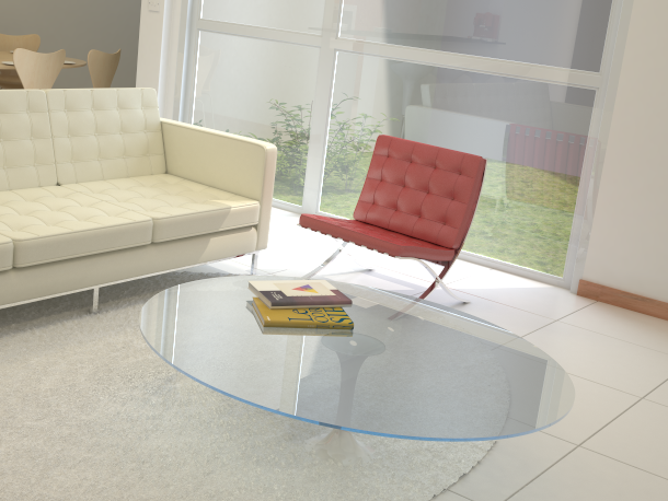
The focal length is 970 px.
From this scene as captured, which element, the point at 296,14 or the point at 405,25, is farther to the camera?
the point at 296,14

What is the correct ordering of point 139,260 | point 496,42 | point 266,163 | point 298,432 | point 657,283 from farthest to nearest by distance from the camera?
point 496,42 → point 657,283 → point 266,163 → point 139,260 → point 298,432

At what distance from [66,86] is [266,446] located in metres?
8.07

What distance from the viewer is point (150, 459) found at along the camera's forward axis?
10.3 feet

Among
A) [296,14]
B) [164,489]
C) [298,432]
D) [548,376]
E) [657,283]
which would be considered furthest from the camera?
[296,14]

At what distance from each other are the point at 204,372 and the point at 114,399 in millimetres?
795

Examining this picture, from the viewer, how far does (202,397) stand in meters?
3.68

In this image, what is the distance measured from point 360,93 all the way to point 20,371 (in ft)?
11.5

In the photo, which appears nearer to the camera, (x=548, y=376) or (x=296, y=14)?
(x=548, y=376)

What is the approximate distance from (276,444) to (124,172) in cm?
241

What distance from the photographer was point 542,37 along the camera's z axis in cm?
573

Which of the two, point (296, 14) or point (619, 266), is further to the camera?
point (296, 14)

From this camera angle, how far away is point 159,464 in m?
3.15

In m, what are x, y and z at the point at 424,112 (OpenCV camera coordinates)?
(0.58, -0.89, 6.26)

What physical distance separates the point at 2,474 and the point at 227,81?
15.4 ft

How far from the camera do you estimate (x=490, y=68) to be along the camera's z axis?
5.94 metres

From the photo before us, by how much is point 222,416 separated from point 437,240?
195cm

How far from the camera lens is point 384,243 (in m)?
4.80

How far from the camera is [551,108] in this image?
5.76 meters

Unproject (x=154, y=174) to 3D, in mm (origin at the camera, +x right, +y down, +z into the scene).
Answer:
(-1022, -435, 5479)

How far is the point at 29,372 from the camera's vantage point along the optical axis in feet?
12.2

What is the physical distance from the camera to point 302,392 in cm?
287

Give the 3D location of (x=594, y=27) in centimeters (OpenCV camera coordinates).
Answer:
(147, -126, 554)
